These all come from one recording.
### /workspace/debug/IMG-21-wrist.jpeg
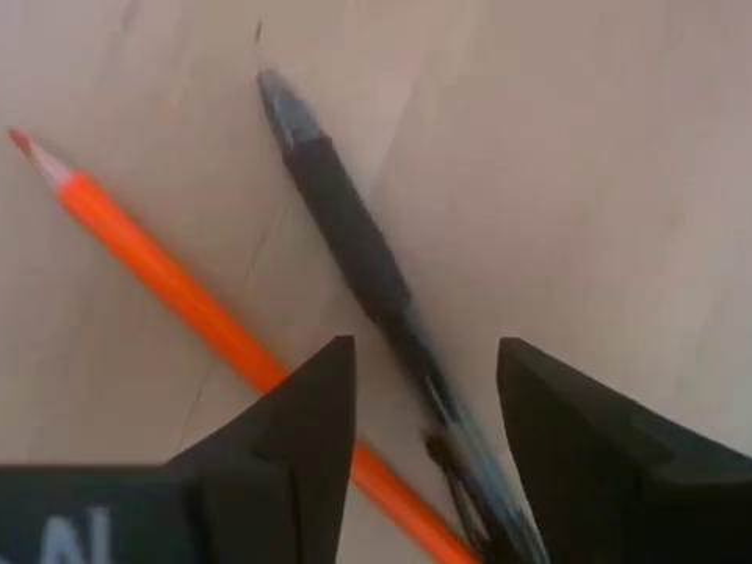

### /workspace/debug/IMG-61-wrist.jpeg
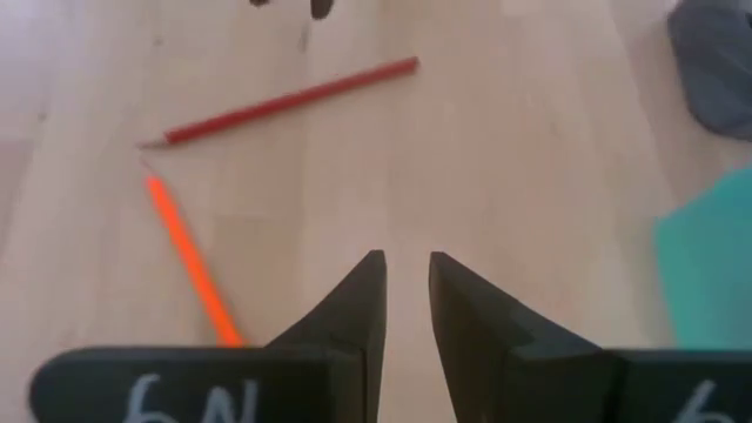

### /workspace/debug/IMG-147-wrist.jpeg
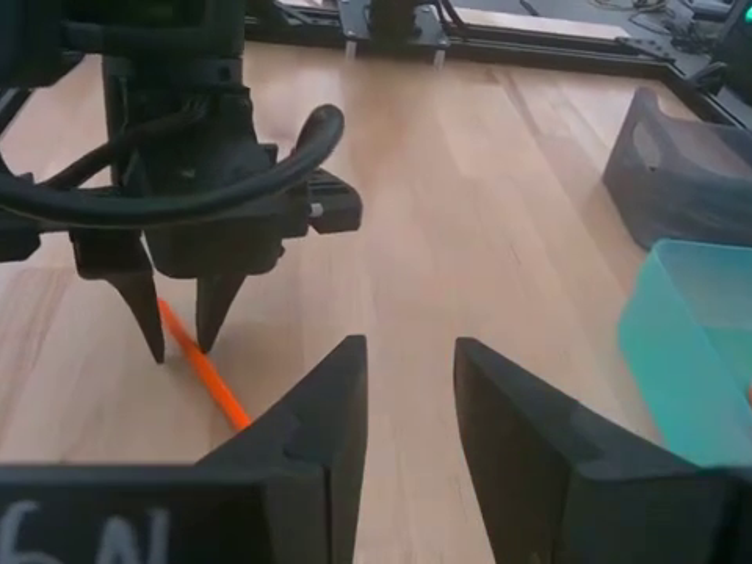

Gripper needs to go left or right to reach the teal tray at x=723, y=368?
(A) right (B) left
(A)
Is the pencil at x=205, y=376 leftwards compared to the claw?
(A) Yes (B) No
(A)
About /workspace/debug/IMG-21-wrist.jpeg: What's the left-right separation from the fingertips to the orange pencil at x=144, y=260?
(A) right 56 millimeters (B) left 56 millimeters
(B)
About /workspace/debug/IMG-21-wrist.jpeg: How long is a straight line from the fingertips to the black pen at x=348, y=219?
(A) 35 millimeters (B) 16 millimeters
(A)
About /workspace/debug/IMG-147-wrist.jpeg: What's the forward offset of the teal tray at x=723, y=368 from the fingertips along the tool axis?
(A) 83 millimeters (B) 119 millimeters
(B)
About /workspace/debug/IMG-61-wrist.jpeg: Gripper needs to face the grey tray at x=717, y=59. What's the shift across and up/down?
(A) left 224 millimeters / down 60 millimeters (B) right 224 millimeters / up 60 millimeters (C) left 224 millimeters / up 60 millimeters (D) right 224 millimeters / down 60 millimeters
(B)
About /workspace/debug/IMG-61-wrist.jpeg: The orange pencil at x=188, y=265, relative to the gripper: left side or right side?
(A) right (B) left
(B)
